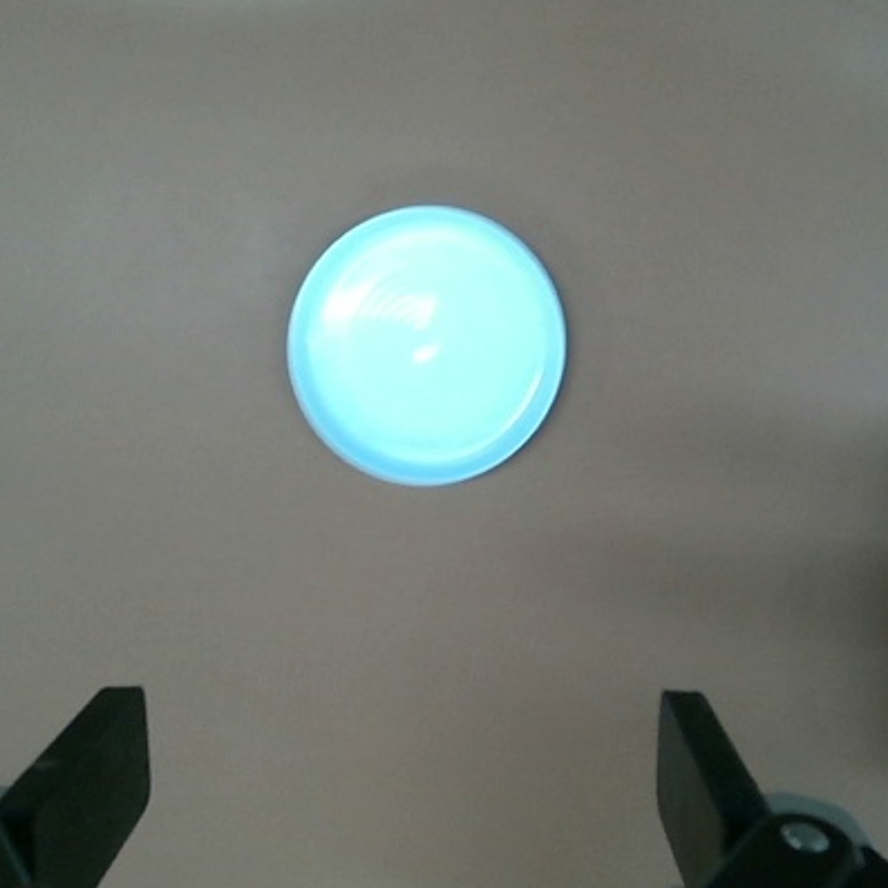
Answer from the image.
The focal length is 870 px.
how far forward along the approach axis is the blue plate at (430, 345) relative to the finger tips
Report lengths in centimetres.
43.4

